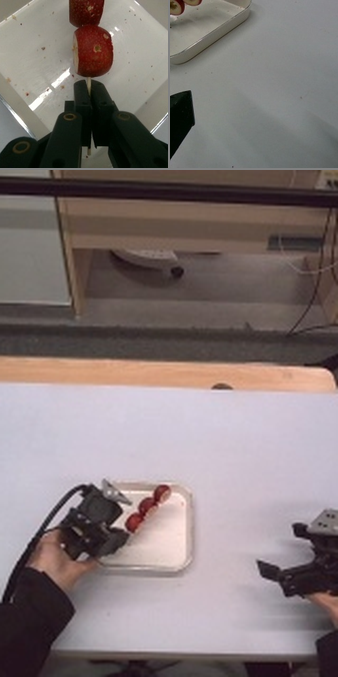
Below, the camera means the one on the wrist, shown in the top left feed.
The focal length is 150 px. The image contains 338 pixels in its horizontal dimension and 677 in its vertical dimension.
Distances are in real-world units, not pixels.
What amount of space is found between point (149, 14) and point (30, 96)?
128 mm

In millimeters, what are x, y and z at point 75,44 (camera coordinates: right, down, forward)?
(-5, -23, 88)

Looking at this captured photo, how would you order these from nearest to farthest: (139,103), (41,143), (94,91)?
1. (41,143)
2. (94,91)
3. (139,103)

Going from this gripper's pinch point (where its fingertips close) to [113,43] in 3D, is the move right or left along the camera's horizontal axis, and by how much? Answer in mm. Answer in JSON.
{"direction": "right", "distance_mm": 25}

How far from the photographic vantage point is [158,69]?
133mm

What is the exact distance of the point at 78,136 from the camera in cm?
5.9

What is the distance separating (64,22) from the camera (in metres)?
0.131

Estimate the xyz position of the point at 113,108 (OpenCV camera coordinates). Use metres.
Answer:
(0.015, 0.012, 0.079)

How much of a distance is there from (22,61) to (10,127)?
0.051m

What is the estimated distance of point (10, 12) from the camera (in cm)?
12.4

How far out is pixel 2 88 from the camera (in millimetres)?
103

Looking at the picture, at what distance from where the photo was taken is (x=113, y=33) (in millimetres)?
135

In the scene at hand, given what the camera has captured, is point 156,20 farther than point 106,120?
Yes

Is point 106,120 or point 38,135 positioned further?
point 38,135

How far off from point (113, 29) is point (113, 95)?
0.058 meters

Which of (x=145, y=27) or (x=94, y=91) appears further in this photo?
(x=145, y=27)

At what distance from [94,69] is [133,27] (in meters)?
0.078

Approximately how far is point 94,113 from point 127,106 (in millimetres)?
47

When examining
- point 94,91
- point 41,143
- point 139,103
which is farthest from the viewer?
point 139,103

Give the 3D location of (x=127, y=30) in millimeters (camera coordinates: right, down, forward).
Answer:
(38, -47, 137)

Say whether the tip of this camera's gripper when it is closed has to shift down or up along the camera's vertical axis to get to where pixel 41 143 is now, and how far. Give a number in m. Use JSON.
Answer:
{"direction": "down", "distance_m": 0.017}

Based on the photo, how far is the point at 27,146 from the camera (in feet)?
0.182

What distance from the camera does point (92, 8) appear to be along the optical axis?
3.47 inches

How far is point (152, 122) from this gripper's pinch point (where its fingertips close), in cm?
5.6

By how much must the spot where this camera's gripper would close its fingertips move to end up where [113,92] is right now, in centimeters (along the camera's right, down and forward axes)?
(2.3, -0.1, 0.9)

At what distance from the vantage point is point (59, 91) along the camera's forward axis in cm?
11.7

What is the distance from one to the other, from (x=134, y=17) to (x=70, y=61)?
2.87 inches
